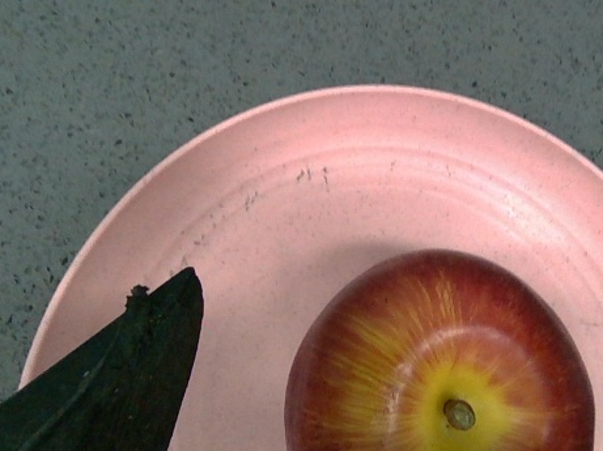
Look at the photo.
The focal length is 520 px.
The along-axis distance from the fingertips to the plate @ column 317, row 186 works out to 9.5 cm.
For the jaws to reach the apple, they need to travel 0.5 cm right, 2.5 cm down and 0.2 cm back.
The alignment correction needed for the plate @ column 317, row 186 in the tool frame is 2.9 cm left and 3.0 cm down.
